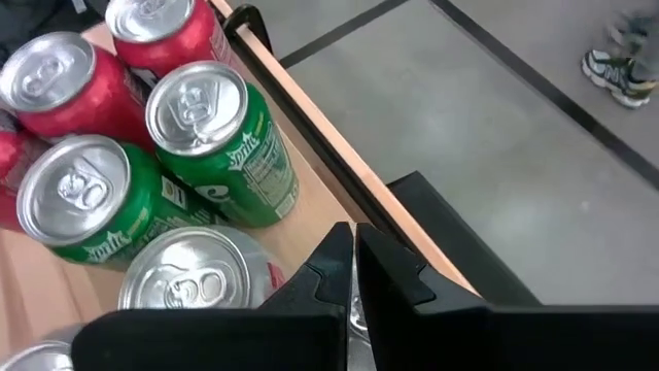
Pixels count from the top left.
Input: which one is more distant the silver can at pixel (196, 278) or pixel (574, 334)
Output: The silver can at pixel (196, 278).
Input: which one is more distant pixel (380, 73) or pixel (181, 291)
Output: Pixel (380, 73).
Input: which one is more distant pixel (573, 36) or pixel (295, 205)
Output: Pixel (573, 36).
